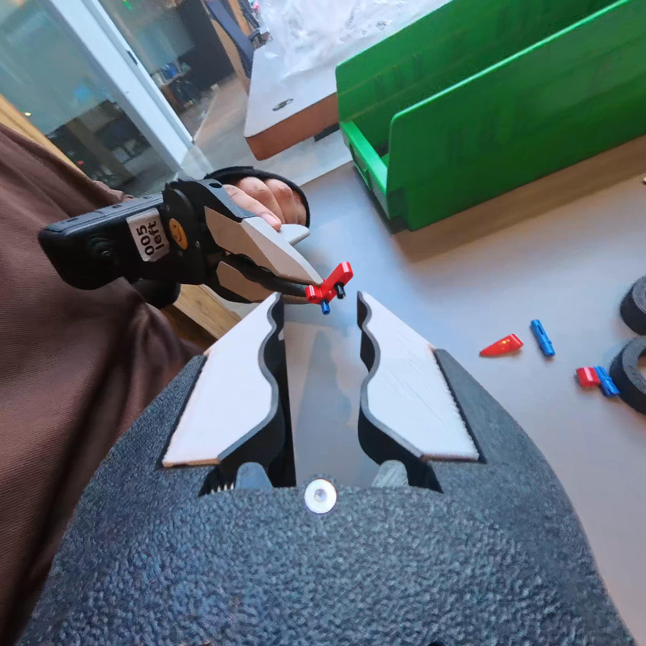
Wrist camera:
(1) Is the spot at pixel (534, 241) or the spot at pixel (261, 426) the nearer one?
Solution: spot at pixel (261, 426)
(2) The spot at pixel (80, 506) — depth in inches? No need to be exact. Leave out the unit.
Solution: 2
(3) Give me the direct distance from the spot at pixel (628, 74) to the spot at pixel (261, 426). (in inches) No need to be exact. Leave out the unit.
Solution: 12
